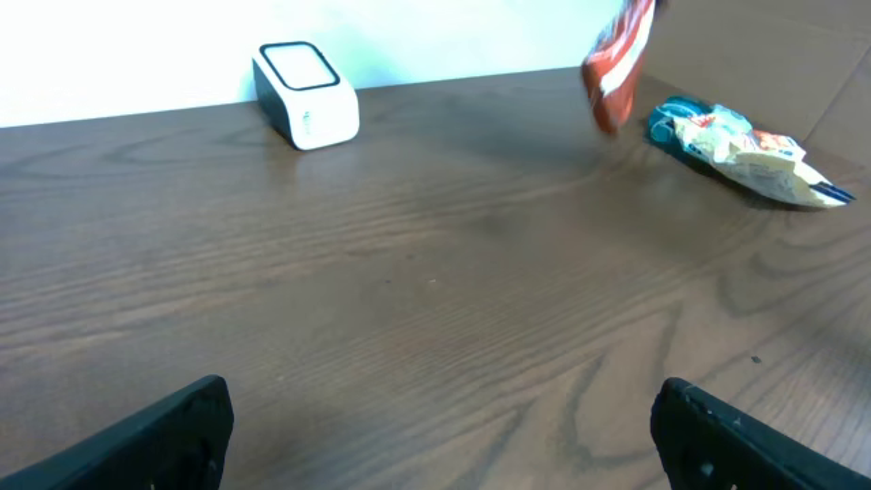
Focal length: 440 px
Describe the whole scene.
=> A dark wooden surface fills most of the view, with a small white and black box-shaped object near the back left. At the upper right are a blurry red and white item and a crumpled blue and white packet. Two black gripper jaws reach in from the bottom corners.
In this image, is the thing at 306,94 narrower than 7 cm?
=> no
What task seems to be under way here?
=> Crinkly packets seem to be getting placed on or picked up from a wooden table.
Find the depth of the thing at 306,94.
=> 48.7 cm
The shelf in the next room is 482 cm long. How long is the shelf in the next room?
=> 482 cm
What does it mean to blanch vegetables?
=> Boil them briefly, then cool them quickly.
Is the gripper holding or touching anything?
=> No, the two dark jaws are apart with nothing between them.
